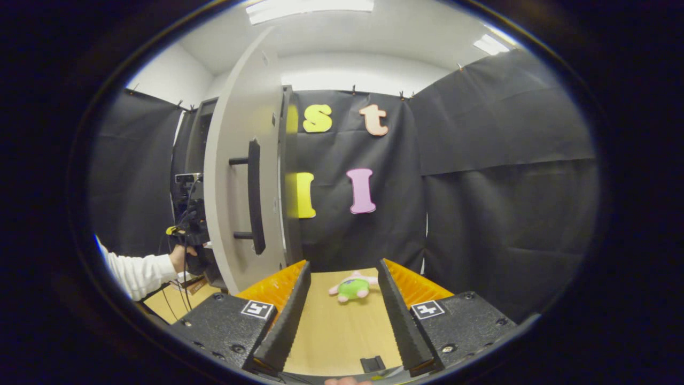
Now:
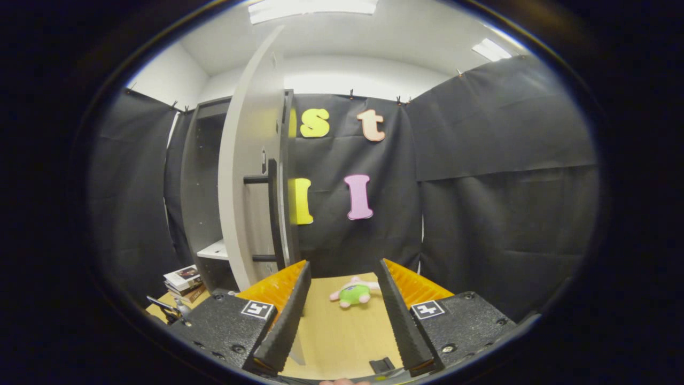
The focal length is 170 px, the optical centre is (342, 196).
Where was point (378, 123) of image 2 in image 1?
[381, 117]
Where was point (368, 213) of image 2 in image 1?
[371, 207]
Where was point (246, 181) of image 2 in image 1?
[230, 162]
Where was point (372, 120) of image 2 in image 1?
[375, 115]
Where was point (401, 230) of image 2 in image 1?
[404, 225]
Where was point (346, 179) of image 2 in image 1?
[349, 173]
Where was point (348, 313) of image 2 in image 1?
[346, 308]
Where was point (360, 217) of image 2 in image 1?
[363, 211]
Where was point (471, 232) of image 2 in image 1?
[475, 227]
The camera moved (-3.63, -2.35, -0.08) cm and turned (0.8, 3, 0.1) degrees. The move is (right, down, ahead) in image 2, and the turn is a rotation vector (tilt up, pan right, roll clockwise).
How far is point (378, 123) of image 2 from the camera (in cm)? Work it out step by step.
Same point in image 1: (381, 117)
Lens distortion: too large to triangulate
Depth ≈ 104.7 cm
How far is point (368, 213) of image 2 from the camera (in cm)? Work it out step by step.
Same point in image 1: (371, 207)
Lens distortion: small
Without the rotation = (371, 207) rotated by (-0.8, -3, -0.1) degrees = (362, 209)
Shift in x = 362 - 368 = -6 px, too small to triangulate
Depth ≈ 100.9 cm
